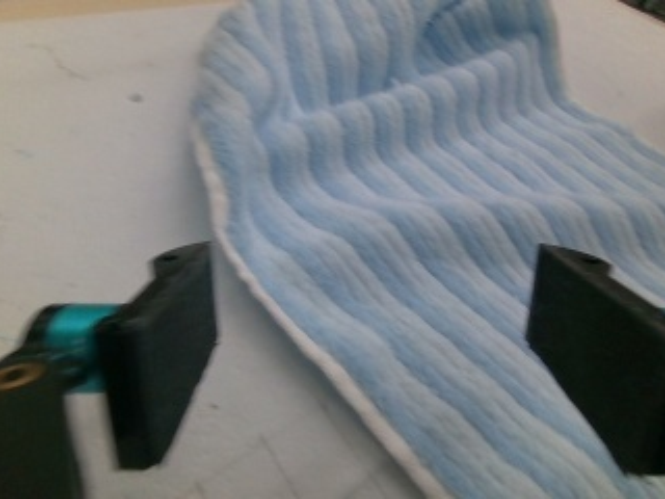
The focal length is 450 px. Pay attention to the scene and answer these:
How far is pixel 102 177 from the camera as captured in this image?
0.179m

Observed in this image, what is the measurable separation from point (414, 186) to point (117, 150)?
0.427 feet

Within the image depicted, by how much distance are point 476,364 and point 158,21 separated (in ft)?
0.869

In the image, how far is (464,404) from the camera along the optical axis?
5.52 inches

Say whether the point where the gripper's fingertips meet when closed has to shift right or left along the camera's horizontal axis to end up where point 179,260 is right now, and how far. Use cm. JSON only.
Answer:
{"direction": "left", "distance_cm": 3.9}

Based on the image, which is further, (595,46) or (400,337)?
(595,46)

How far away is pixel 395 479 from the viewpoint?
124 millimetres

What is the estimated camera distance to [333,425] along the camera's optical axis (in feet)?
0.428

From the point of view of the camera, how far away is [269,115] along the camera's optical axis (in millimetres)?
187

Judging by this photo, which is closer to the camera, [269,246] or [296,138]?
[269,246]

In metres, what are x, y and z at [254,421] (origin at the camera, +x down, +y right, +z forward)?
(0.049, -0.022, 0.127)

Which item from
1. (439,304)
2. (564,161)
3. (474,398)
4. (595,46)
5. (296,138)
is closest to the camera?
(474,398)

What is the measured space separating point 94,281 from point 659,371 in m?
0.150

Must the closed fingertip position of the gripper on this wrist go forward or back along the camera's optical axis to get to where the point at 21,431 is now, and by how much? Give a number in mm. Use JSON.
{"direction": "back", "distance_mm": 60}

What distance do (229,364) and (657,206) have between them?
0.668 feet

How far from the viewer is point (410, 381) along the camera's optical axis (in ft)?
0.469

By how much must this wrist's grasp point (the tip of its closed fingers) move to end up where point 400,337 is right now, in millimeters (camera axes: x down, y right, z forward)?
(22, 14, 39)

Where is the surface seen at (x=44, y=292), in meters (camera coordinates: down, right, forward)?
(0.014, -0.091, 0.141)

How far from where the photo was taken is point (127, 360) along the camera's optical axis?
0.067 metres

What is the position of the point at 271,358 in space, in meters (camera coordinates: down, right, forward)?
(0.034, -0.019, 0.141)

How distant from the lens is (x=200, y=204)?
0.179 m

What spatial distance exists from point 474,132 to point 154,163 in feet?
0.535

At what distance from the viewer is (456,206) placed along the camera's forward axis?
18.8 centimetres

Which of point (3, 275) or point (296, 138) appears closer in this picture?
point (3, 275)

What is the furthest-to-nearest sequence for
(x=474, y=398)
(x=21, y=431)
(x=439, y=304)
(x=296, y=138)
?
1. (x=296, y=138)
2. (x=439, y=304)
3. (x=474, y=398)
4. (x=21, y=431)

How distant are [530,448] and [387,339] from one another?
0.173ft

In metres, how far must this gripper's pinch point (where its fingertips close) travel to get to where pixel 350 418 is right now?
0.046
